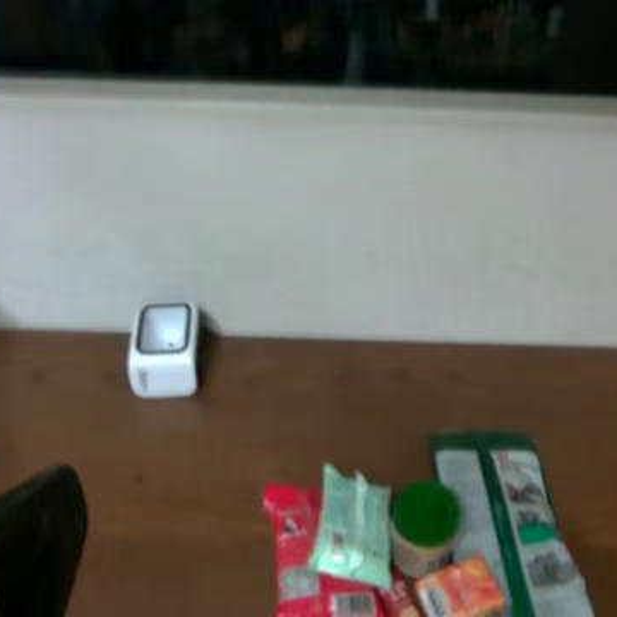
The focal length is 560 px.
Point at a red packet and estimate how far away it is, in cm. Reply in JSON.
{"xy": [302, 583], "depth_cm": 54.2}
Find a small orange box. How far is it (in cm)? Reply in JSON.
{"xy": [458, 590], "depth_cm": 53.8}
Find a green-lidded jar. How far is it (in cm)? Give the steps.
Pixel: (424, 506)
Opposite edges: (425, 482), (425, 575)
Size in the image = 575 - 482 = 93 px
Real size ≈ 9.2 cm
Distance from the camera = focal length · real size / size in the image = 560 · 9.2 / 93 = 55.4 cm
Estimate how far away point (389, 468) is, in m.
0.695
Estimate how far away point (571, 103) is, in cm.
66.8
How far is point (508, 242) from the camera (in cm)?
78.0
